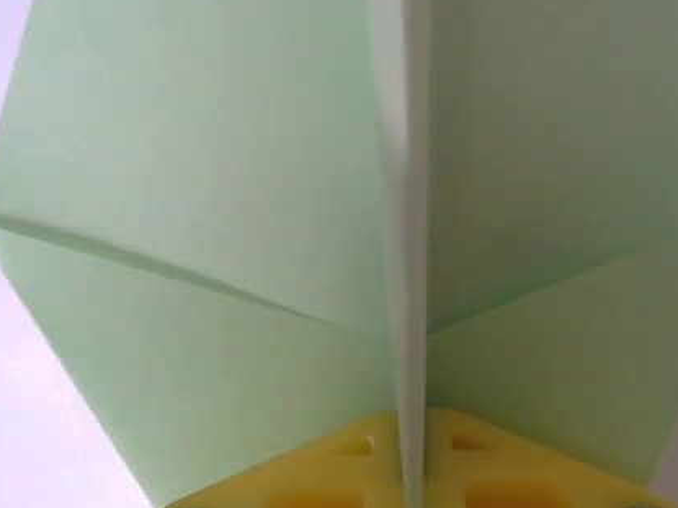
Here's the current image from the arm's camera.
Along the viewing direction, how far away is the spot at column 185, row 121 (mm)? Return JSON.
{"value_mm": 103}
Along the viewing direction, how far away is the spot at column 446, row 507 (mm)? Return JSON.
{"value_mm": 66}
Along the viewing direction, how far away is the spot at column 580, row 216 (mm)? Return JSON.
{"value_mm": 84}
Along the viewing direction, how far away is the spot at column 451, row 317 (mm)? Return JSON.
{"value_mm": 91}
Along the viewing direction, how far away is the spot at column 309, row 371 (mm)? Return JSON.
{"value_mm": 101}
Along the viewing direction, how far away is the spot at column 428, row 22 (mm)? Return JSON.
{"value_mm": 86}
